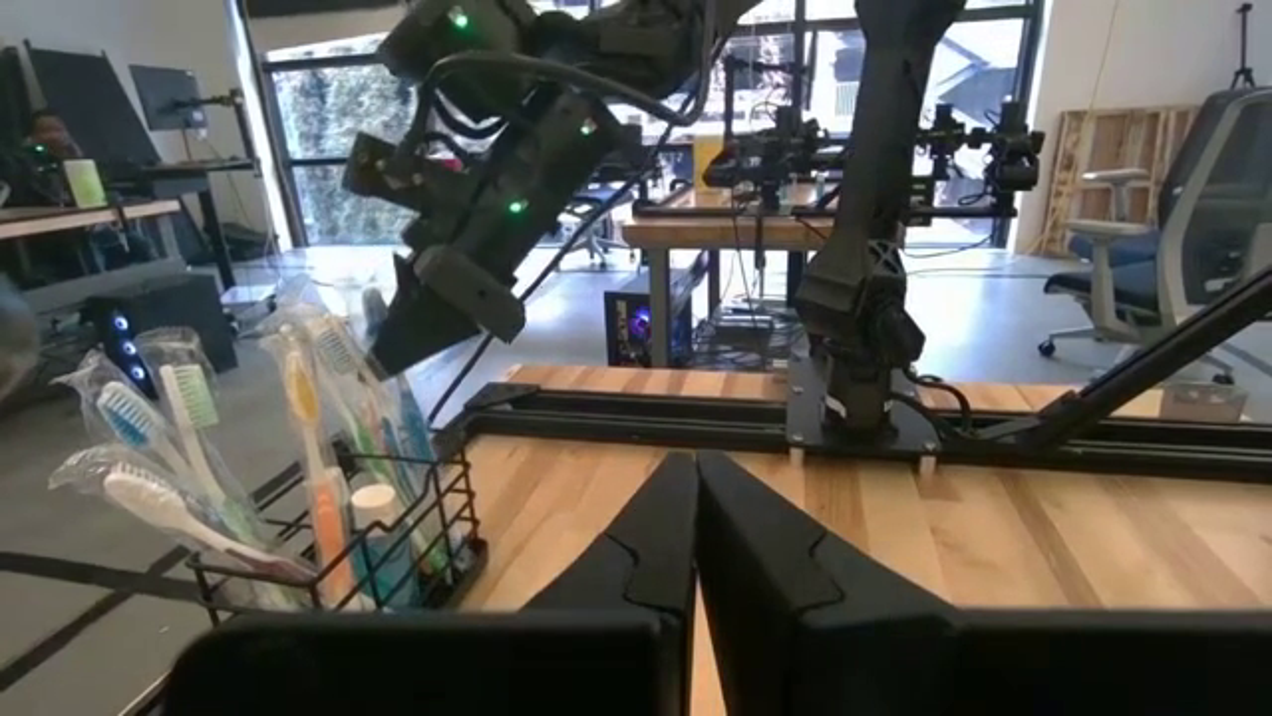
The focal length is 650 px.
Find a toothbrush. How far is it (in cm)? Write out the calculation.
Pixel: (140, 424)
Endpoints: (102, 388), (188, 474)
Size in pixels = √((188 − 102)² + (474 − 388)²) = 122 px
Physical size ≈ 5.0 cm
Distance = focal length × physical size / size in pixels = 650 × 5.0 / 122 = 26.6 cm
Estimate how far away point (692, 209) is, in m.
1.963
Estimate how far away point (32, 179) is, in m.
2.949
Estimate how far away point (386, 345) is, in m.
0.366
